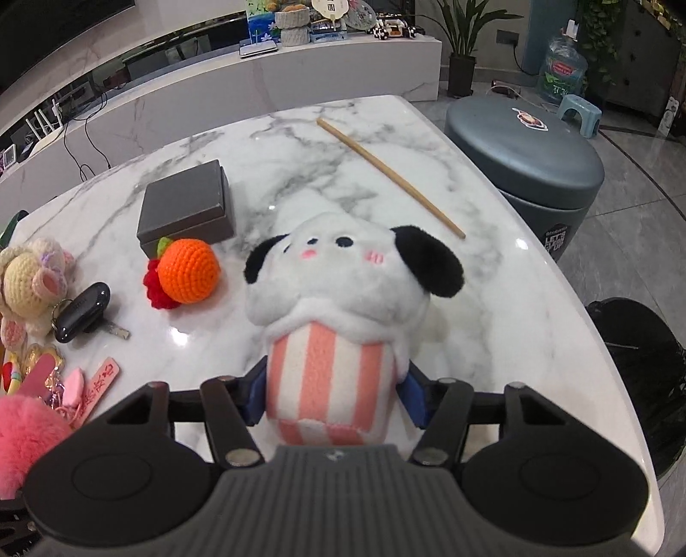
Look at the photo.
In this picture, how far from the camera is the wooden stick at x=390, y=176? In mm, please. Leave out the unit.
269
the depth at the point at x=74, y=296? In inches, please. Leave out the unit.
8.8
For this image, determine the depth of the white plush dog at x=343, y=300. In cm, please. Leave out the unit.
11.2
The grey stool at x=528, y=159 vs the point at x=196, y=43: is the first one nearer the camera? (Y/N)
Y
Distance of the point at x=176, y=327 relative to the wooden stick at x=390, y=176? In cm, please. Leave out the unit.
21.3
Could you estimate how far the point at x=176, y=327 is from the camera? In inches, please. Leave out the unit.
7.8
